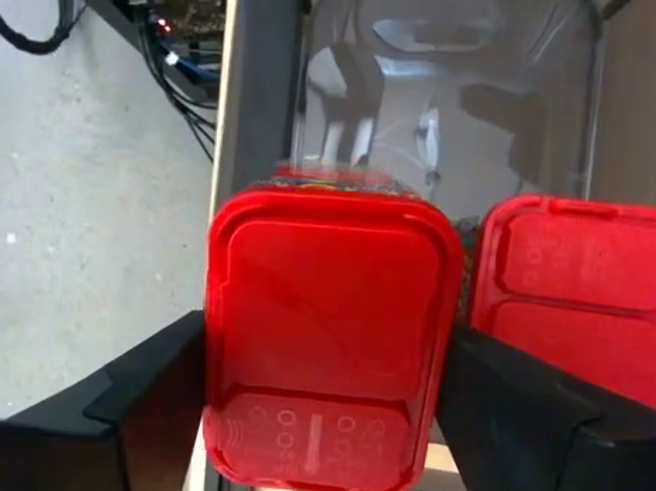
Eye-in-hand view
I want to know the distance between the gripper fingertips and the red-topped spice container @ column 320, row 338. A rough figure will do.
Around 0.02 meters, I'd say.

